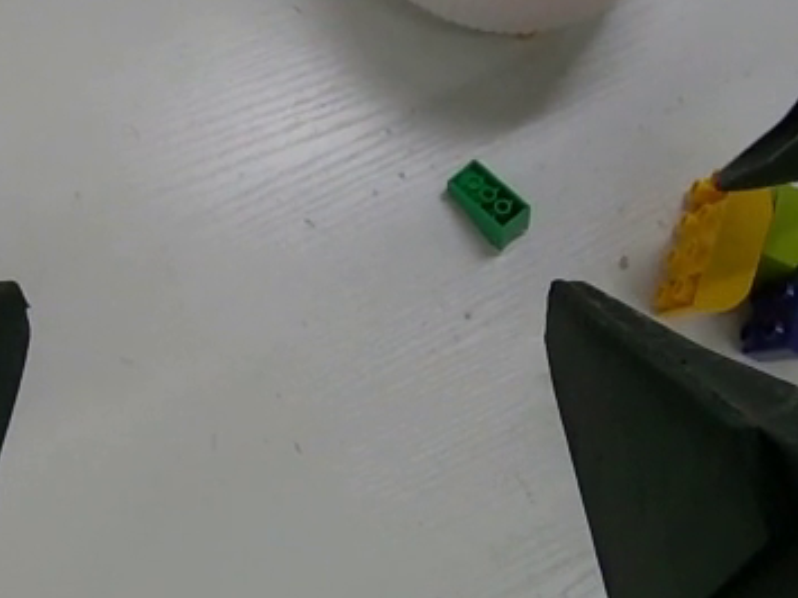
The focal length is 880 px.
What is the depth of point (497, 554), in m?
0.331
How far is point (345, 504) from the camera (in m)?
0.331
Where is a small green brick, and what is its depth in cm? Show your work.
Pixel: (500, 214)
Edge pixels: (458, 173), (520, 235)
Apparent size = sqrt((520 - 458)^2 + (235 - 173)^2) = 88 px
True size ≈ 3.5 cm
Distance from the camera = focal length * true size / apparent size = 880 * 3.5 / 88 = 35.0 cm
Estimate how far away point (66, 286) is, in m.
0.342
